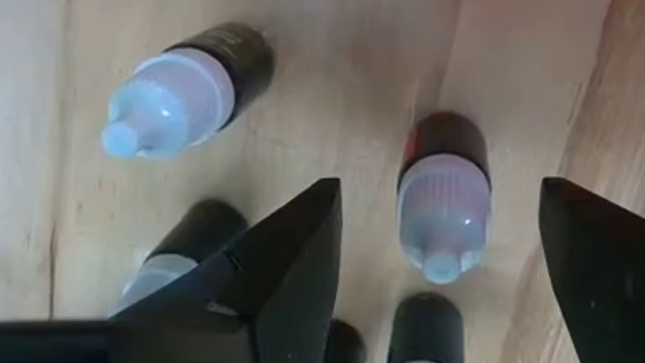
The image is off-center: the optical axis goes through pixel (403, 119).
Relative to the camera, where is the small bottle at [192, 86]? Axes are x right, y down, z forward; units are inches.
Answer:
(-1.4, -0.2, 3.7)
